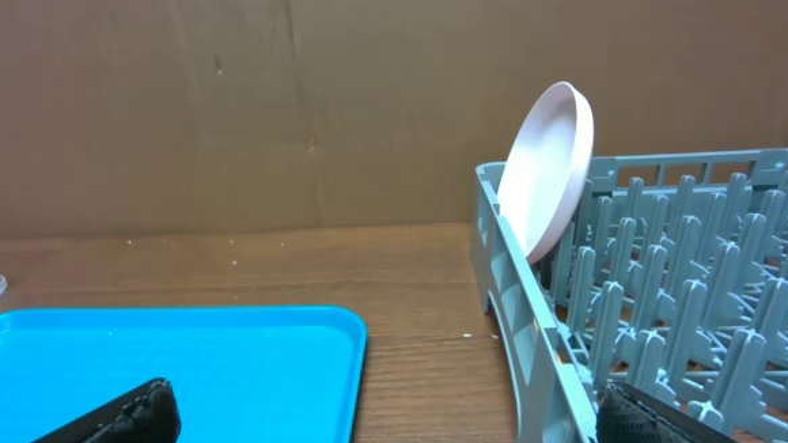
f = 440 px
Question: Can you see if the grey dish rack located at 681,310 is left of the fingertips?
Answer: No.

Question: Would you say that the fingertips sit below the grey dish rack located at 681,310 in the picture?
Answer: Yes.

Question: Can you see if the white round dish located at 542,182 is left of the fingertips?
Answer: No.

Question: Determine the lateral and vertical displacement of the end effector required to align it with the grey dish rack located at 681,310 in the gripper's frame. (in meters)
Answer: The alignment correction needed for the grey dish rack located at 681,310 in the end effector's frame is 0.197 m right and 0.092 m down.

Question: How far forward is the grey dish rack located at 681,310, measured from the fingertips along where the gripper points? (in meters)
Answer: Something like 0.177 m.

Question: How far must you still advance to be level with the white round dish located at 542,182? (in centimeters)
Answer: The white round dish located at 542,182: 36.5 cm.

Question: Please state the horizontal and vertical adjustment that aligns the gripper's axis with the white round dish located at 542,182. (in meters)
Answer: Move the gripper 0.158 m right and 0.060 m down.

